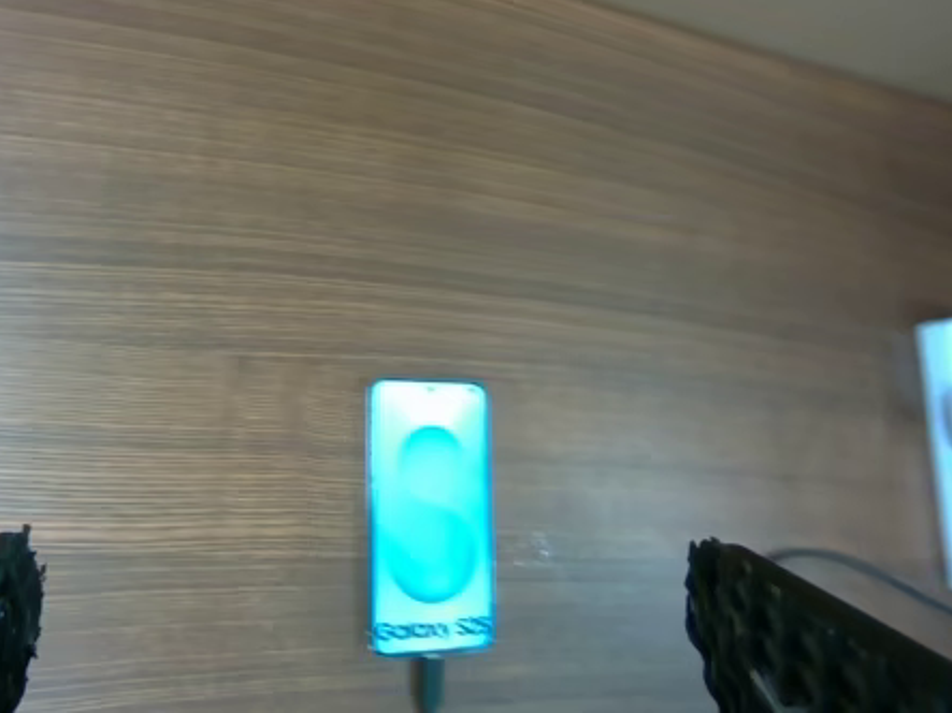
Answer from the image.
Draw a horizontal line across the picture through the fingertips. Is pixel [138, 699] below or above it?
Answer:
Below
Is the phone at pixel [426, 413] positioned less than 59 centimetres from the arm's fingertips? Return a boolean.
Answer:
True
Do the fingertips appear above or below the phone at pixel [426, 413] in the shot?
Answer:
Below
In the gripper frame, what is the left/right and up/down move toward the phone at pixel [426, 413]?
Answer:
Right by 2.8 centimetres, down by 14.4 centimetres
